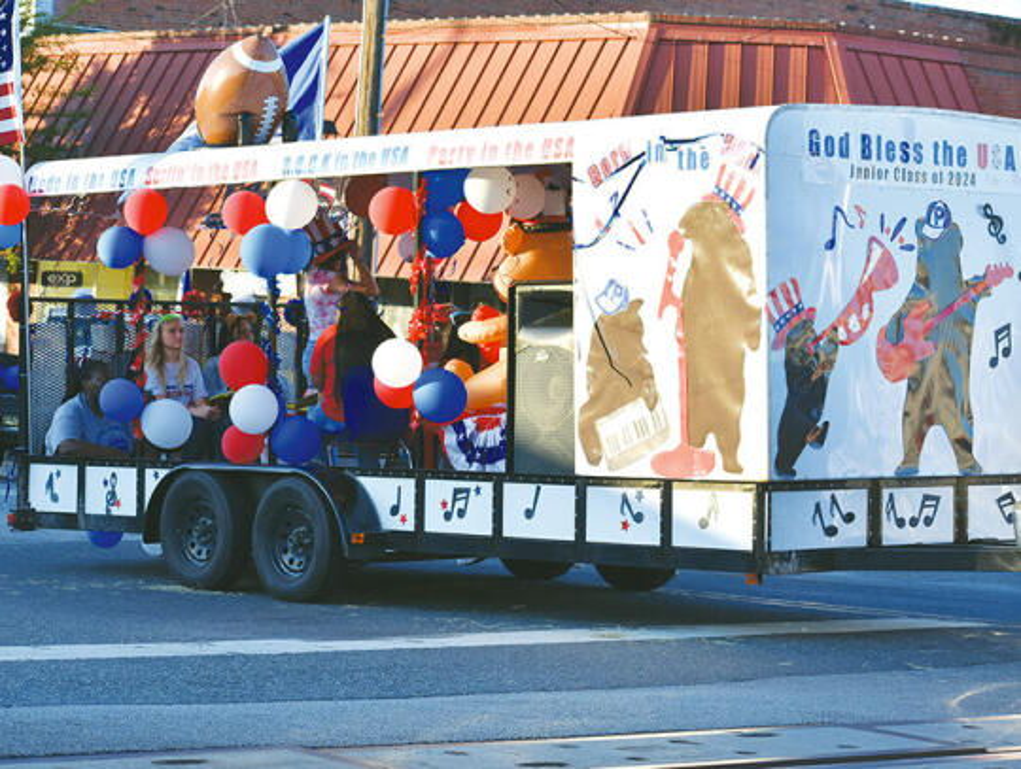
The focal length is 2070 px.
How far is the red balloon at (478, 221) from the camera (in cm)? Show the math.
Edge pixels: (454, 211), (501, 226)
True size ~ 34.5 cm
Apparent size = sqrt((501 - 454)**2 + (226 - 211)**2) = 49 px
Distance from the camera = focal length * true size / apparent size = 2070 * 34.5 / 49 = 1457.4 cm
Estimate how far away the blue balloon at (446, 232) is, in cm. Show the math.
Edge pixels: (443, 210), (443, 259)
True size ~ 31.3 cm
Apparent size = 259 - 210 = 49 px
Distance from the camera = focal length * true size / apparent size = 2070 * 31.3 / 49 = 1322.3 cm
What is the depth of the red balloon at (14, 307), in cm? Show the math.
Edge pixels: (14, 289), (14, 321)
True size ~ 23.6 cm
Apparent size = 321 - 289 = 32 px
Distance from the camera = focal length * true size / apparent size = 2070 * 23.6 / 32 = 1526.6 cm
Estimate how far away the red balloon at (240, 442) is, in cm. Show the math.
Edge pixels: (220, 445), (265, 445)
True size ~ 29.1 cm
Apparent size = 265 - 220 = 45 px
Distance from the camera = focal length * true size / apparent size = 2070 * 29.1 / 45 = 1338.6 cm
